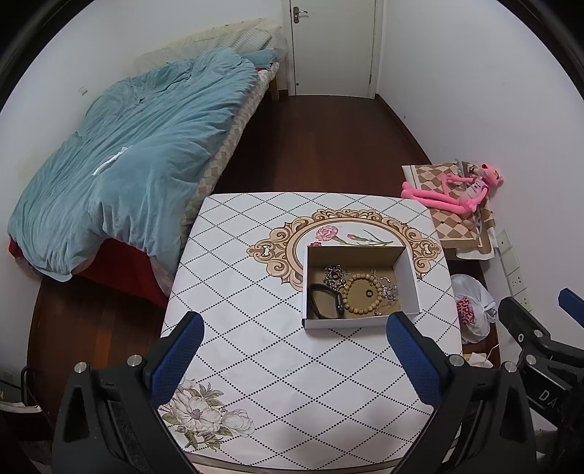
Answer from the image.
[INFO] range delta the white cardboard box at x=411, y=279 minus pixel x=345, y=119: -1316 mm
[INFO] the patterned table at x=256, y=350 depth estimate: 337 mm
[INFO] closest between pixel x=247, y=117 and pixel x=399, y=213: pixel x=399, y=213
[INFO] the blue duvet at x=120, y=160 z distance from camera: 375 mm
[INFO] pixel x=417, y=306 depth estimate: 297 mm
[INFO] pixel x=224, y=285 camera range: 403 mm
